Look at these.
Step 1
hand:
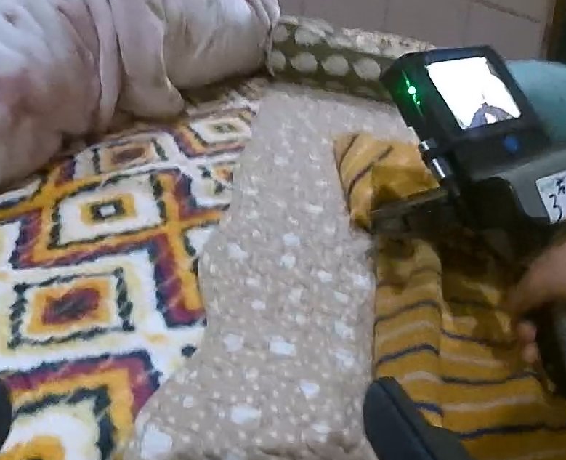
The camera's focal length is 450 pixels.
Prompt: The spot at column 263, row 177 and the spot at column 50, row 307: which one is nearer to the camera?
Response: For the spot at column 263, row 177 versus the spot at column 50, row 307, closer to the camera is the spot at column 50, row 307.

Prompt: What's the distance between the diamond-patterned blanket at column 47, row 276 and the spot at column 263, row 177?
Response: The segment joining the diamond-patterned blanket at column 47, row 276 and the spot at column 263, row 177 has a length of 22.8 centimetres.

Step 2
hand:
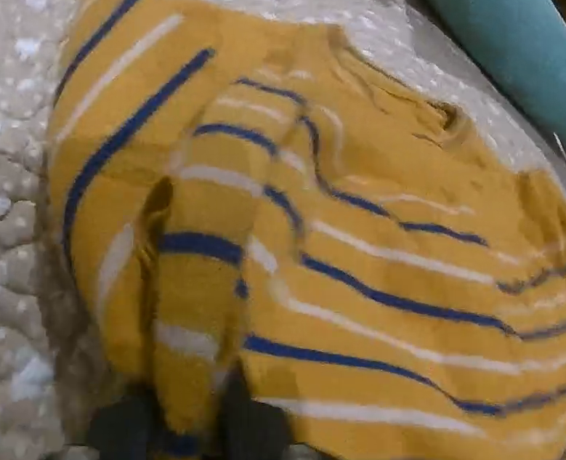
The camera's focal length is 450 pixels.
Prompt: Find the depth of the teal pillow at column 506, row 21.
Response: The teal pillow at column 506, row 21 lies at roughly 45.4 centimetres from the camera.

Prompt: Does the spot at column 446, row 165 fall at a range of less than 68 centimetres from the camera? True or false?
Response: True

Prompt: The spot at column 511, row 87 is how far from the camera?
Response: Seen from the camera, the spot at column 511, row 87 lies at a depth of 52.7 centimetres.

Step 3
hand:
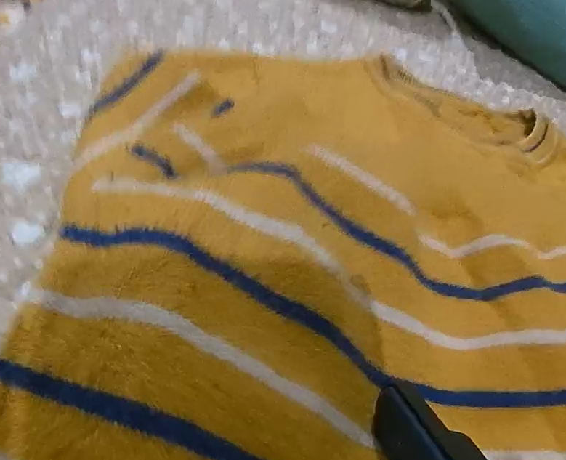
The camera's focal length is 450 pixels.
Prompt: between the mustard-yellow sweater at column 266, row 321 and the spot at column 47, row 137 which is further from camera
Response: Between the mustard-yellow sweater at column 266, row 321 and the spot at column 47, row 137, the greater distance from the camera belongs to the spot at column 47, row 137.

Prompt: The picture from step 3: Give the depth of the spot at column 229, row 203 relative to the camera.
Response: The spot at column 229, row 203 has a depth from the camera of 12.3 centimetres.

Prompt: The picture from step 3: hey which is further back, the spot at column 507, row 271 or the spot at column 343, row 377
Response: Of the spot at column 507, row 271 and the spot at column 343, row 377, the more distant from the viewpoint is the spot at column 507, row 271.

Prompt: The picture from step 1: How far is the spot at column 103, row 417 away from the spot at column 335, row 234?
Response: The spot at column 335, row 234 lies at a distance from the spot at column 103, row 417 of about 23.7 centimetres.

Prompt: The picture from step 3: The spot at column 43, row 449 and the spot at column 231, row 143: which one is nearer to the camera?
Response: Of the spot at column 43, row 449 and the spot at column 231, row 143, nearest the camera position is the spot at column 43, row 449.

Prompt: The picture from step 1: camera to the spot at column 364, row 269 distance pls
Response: The camera is separated from the spot at column 364, row 269 by 34.0 centimetres.

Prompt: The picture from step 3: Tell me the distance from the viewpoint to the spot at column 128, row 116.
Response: From the lens, the spot at column 128, row 116 is about 17.6 centimetres away.

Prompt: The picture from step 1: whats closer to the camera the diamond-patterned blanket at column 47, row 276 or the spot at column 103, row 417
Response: Between the spot at column 103, row 417 and the diamond-patterned blanket at column 47, row 276, the nearer to the camera turns out to be the spot at column 103, row 417.

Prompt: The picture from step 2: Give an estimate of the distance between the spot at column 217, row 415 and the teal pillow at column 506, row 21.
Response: From the spot at column 217, row 415 to the teal pillow at column 506, row 21 it is 54.7 centimetres.

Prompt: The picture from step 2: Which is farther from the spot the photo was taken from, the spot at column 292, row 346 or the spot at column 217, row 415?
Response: In terms of distance to the camera, between the spot at column 292, row 346 and the spot at column 217, row 415 the larger belongs to the spot at column 292, row 346.

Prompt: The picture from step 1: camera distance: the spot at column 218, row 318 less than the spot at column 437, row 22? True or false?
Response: True

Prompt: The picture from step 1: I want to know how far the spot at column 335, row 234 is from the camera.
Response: The range from the camera to the spot at column 335, row 234 is 37.0 centimetres.

